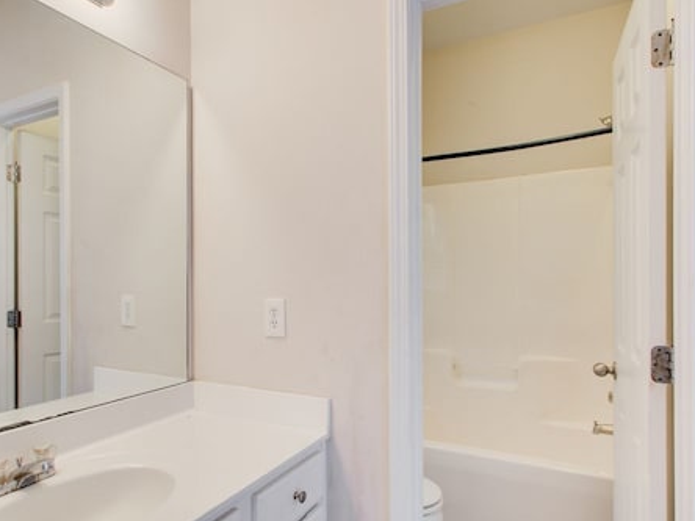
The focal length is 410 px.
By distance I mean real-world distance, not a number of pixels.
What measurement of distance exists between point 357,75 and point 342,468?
3.58 ft

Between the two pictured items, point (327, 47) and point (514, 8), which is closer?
point (327, 47)

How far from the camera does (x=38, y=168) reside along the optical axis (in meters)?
1.04

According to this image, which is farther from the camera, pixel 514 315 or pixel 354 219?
pixel 514 315

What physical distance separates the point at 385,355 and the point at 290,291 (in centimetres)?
34

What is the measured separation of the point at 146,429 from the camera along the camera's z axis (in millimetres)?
1168

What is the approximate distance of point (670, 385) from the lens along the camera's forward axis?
3.09 ft

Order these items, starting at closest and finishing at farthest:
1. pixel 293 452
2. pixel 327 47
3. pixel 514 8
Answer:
pixel 293 452, pixel 327 47, pixel 514 8

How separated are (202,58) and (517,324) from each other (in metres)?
2.04

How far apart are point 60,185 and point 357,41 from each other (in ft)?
2.92

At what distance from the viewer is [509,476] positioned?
1.73m

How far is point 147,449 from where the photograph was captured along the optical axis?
1044mm

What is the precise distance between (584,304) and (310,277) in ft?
5.69

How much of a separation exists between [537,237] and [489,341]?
0.67m

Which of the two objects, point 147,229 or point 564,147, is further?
point 564,147

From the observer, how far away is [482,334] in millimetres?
2428

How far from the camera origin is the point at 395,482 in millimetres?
1034

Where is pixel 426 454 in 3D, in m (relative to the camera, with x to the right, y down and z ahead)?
(0.38, 0.93, 1.89)

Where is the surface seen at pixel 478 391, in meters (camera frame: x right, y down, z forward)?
(0.78, 0.79, 2.39)

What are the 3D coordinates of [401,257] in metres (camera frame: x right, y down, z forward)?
(0.14, 0.00, 1.05)

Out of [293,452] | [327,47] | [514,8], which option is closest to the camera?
[293,452]

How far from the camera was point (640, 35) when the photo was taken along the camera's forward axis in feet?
3.58

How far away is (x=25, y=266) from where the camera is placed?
101 centimetres
